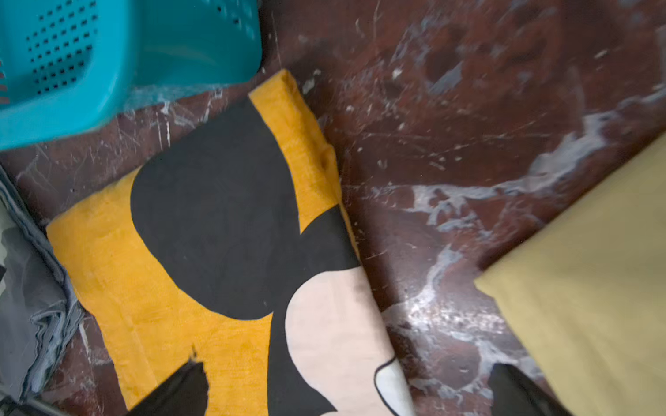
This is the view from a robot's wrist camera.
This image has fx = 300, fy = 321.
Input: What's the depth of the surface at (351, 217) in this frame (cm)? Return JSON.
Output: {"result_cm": 17.9}
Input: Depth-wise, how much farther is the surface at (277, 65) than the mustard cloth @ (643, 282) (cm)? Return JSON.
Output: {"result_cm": 7.0}
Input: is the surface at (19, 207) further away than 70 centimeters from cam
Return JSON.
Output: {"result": false}
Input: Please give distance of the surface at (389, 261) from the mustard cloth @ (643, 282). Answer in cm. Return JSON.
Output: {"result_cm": 11.0}
